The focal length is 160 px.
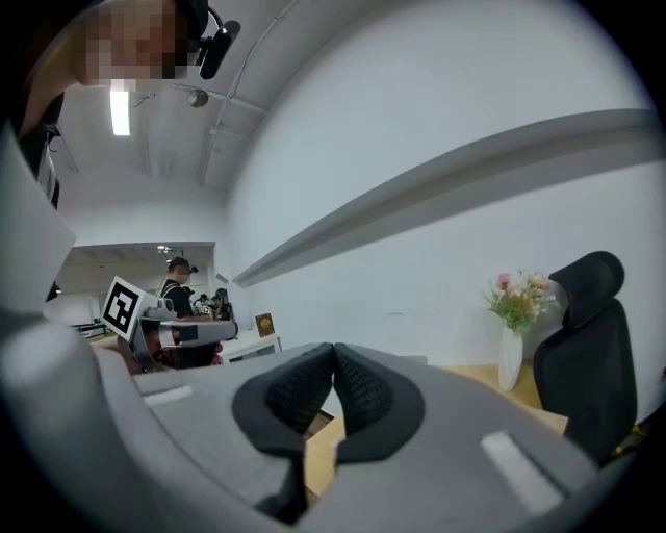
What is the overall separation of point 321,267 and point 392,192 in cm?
62.8

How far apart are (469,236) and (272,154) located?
5.009 ft

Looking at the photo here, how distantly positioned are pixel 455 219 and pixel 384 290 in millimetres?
442

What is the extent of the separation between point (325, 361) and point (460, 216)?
685 mm

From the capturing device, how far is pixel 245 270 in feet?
5.436

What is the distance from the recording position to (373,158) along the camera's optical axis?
55.0 cm

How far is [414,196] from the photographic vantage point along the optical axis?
0.611 metres

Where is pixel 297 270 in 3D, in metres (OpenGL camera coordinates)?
(-0.289, -0.038, -1.224)

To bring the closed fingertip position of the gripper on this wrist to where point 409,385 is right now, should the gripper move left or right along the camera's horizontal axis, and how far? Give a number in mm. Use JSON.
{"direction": "right", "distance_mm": 40}

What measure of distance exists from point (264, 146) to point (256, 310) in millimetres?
1938

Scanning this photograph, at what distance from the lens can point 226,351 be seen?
1.119m

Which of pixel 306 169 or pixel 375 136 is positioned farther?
pixel 306 169

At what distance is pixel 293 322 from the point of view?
4.257ft

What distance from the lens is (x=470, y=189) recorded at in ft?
1.492

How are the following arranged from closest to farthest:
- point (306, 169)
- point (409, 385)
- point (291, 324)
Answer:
1. point (409, 385)
2. point (306, 169)
3. point (291, 324)

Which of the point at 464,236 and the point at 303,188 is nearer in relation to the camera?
the point at 464,236

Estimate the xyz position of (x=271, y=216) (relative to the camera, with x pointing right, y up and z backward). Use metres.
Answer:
(-0.485, 0.384, -1.144)

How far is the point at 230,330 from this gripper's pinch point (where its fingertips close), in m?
0.169

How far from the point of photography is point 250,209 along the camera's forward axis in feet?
4.855

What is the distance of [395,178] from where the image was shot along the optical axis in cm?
50.8

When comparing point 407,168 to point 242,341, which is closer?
point 407,168

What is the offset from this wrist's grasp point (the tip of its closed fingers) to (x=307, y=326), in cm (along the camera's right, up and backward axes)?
(-19.5, -42.0, -105.7)

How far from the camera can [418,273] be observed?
62.2 centimetres

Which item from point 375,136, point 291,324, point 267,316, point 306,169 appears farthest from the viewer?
point 267,316

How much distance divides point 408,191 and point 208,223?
2911mm

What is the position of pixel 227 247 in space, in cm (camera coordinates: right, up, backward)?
(-177.3, 30.3, -232.8)

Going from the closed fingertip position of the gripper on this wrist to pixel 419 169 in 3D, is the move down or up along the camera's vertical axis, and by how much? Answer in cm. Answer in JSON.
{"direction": "up", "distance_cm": 38.9}
